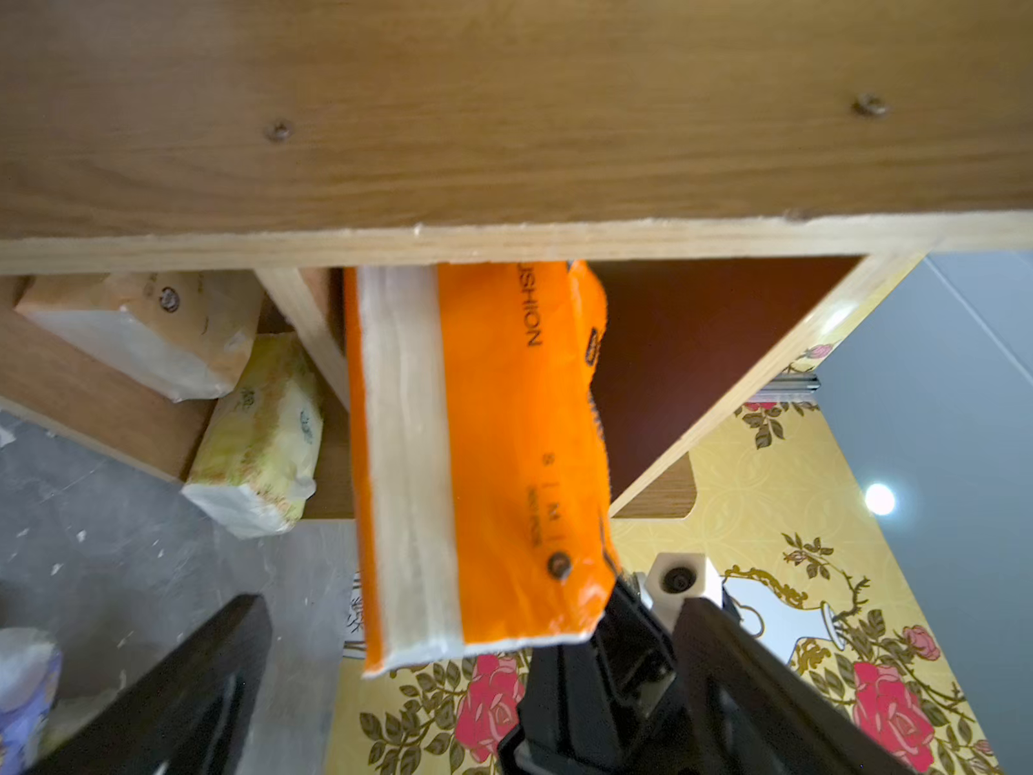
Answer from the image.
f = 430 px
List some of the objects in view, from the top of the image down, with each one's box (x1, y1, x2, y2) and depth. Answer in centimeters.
- orange tissue package: [345, 262, 619, 676], 11.1 cm
- wooden shelf: [256, 268, 350, 409], 12.1 cm
- brown tissue package: [15, 271, 264, 401], 21.2 cm
- yellow tissue package: [183, 333, 322, 538], 27.9 cm
- wooden shelf: [612, 453, 697, 519], 36.4 cm

